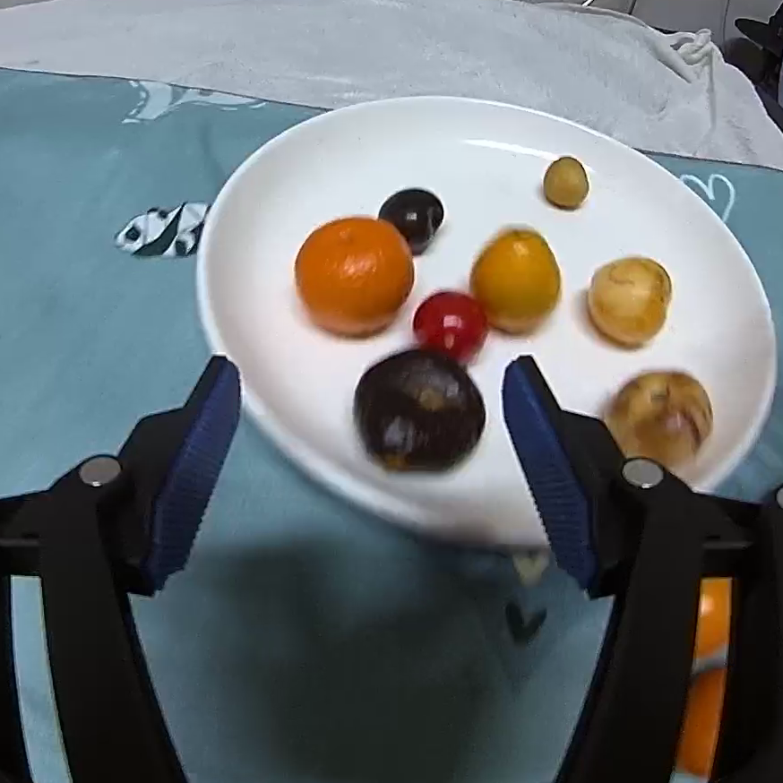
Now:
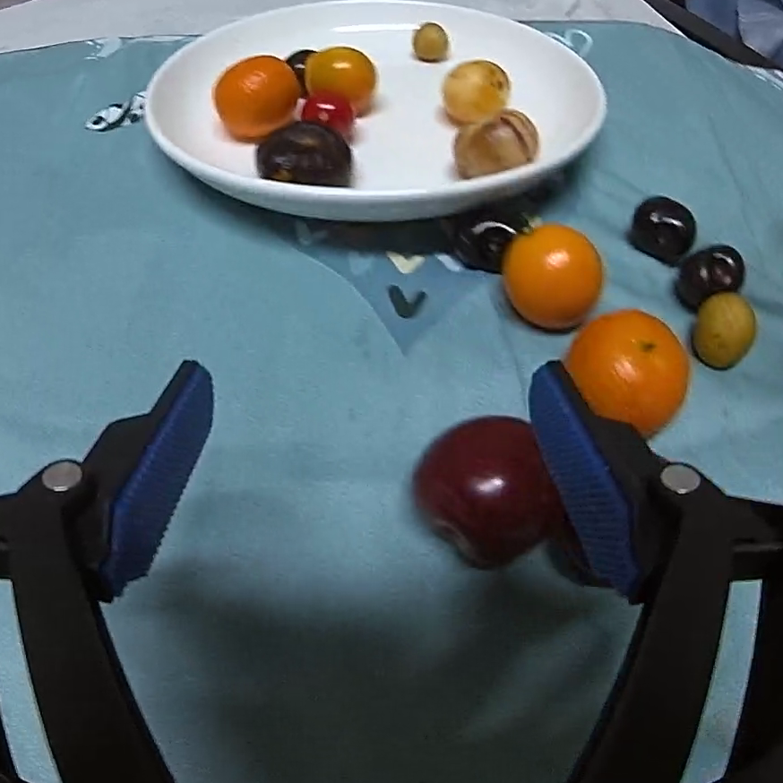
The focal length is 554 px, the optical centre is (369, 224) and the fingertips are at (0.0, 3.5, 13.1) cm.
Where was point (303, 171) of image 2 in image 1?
[421, 455]
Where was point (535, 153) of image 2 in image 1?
[705, 437]
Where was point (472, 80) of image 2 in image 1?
[637, 290]
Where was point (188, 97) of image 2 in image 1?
[257, 240]
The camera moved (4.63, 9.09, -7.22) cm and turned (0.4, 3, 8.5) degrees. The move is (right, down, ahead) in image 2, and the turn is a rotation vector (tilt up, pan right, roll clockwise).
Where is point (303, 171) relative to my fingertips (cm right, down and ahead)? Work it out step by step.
Match in image 1: (421, 455)
Lens distortion: small
Without the rotation = (421, 455) rotated by (-0.4, -3, -8.5) degrees = (426, 450)
Disparity in y = 450 - 171 = 279 px
Pixels from centre = 450 - 224 = 226 px
Depth = (focal length * move down - pixels from centre * move ahead) / disparity = (554 * 9.09 - 226 * (-7.22)) / 279 = (5035.86 - (-1631.72)) / 279 = 6667.58 / 279 = 23.9 cm
Right of the camera = (x - centre x) * depth / focal length = (303 - 369) * 23.9 / 554 = -2.8 cm
Down from the camera = (y - centre y) * depth / focal length = (171 - 224) * 23.9 / 554 = -2.3 cm
Offset = (right, down, depth) - fingertips = (-2.8, -2.3, 23.9) - (0.0, 3.5, 13.1) = (-2.8, -5.8, 10.8) cm
Between the fingers? no
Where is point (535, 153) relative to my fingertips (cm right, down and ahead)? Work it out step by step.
Match in image 1: (705, 437)
Lens distortion: too large to triangulate
Depth by eye: about 23.5 cm
Right of the camera: about 7.3 cm
Down from the camera: about -3.1 cm
Offset = (right, down, depth) - fingertips = (7.3, -3.1, 23.5) - (0.0, 3.5, 13.1) = (7.3, -6.6, 10.4) cm
Between the fingers? no
